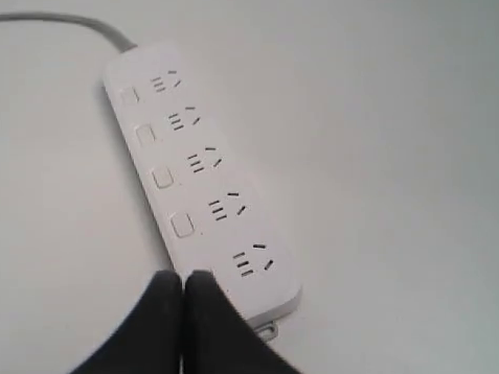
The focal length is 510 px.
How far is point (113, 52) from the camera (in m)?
0.48
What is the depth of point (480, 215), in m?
0.34
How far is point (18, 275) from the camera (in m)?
0.38
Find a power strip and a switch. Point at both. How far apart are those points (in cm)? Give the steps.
Power strip: at (210, 214), depth ≈ 34.3 cm
Switch: at (182, 225), depth ≈ 34.2 cm
Difference across the image ≈ 2.0 cm
Depth difference = 34.3 − 34.2 = 0.1 cm
Straight-line distance = √(difference across the image² + depth difference²) = √(2.0² + 0.1²) = 2.0 cm
